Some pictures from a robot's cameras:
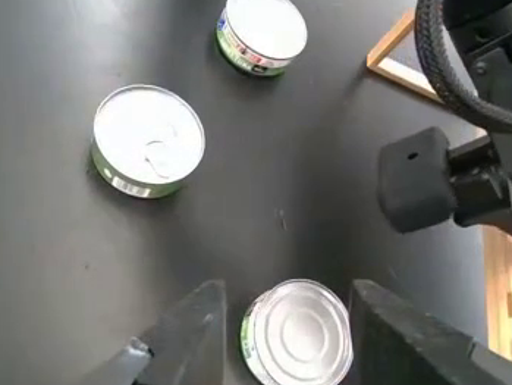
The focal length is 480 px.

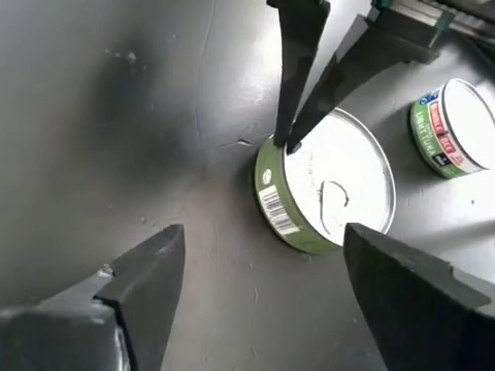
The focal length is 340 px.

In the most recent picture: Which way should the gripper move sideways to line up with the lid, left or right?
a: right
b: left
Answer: a
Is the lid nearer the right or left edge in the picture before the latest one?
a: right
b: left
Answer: b
